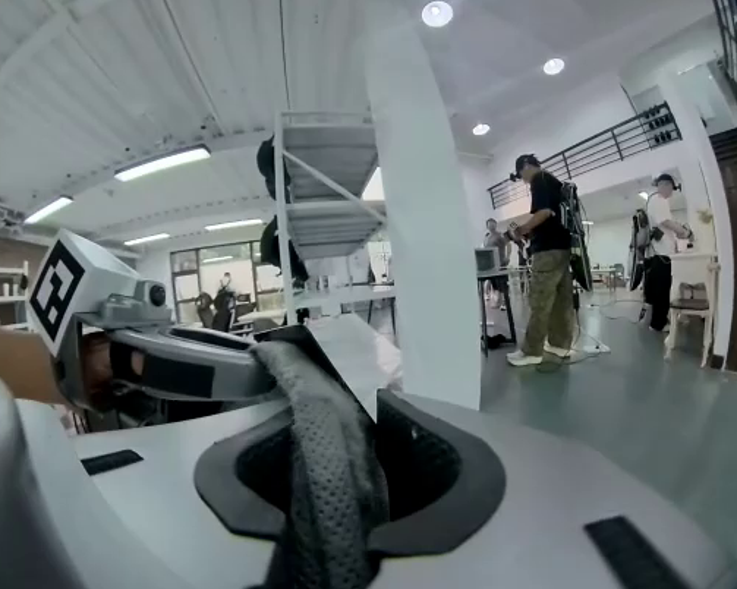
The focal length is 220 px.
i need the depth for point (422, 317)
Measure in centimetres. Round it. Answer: 72 cm
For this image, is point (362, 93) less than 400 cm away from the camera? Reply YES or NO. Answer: YES
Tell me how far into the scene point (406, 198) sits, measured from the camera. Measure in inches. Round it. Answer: 27 in
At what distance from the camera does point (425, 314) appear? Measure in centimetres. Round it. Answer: 72 cm
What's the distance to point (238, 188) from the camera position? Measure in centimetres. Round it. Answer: 299 cm
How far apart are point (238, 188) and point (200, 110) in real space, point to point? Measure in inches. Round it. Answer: 70 in
